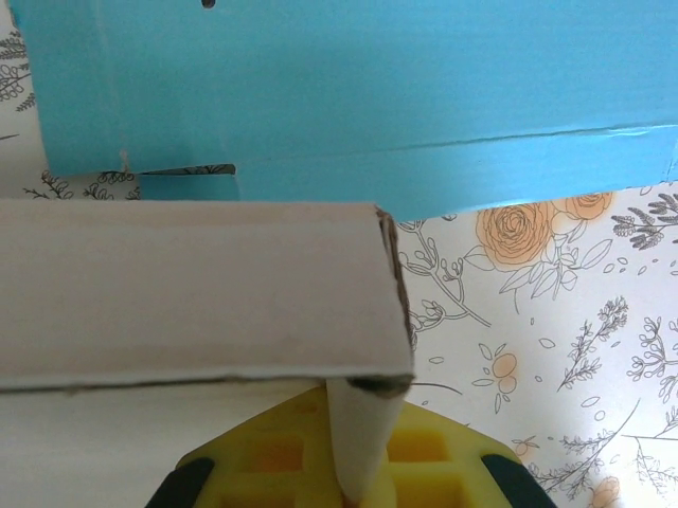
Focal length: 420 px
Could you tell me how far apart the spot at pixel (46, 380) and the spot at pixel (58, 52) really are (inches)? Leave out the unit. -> 4.4
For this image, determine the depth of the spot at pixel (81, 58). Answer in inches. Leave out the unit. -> 4.4
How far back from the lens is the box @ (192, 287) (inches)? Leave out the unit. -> 1.9
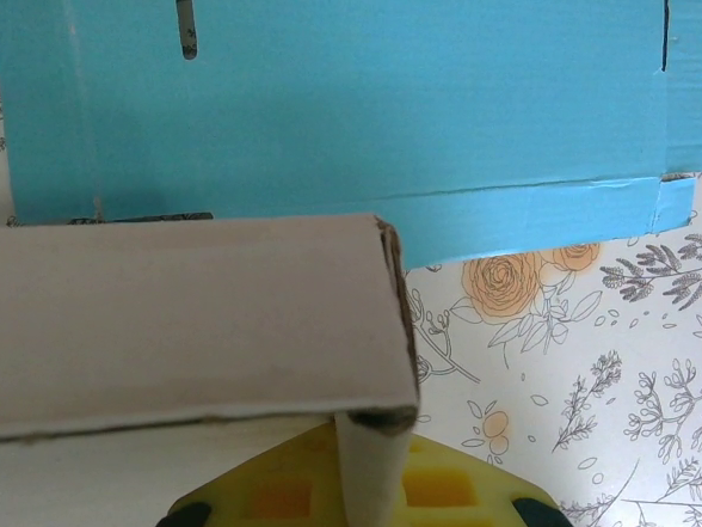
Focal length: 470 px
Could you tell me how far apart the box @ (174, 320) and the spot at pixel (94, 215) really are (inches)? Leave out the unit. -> 3.9
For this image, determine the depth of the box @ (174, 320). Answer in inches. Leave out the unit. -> 1.9
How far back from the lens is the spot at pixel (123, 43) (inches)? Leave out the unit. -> 5.1
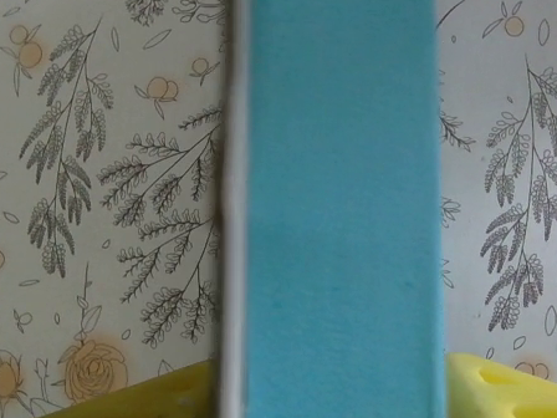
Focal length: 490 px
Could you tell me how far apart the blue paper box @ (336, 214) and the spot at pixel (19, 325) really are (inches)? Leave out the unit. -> 7.5
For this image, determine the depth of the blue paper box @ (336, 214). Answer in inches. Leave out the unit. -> 2.6
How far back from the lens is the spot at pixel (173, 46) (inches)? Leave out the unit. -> 8.4
